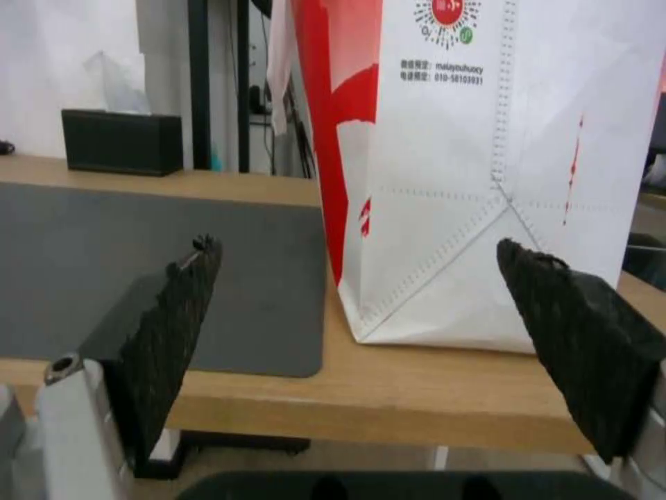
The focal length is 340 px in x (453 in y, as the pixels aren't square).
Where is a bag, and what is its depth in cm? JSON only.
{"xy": [477, 122], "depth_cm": 23.9}
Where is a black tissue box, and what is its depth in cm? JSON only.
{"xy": [118, 143], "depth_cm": 73.4}
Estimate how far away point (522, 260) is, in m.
0.11
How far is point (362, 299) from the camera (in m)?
0.27
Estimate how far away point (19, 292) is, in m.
0.31
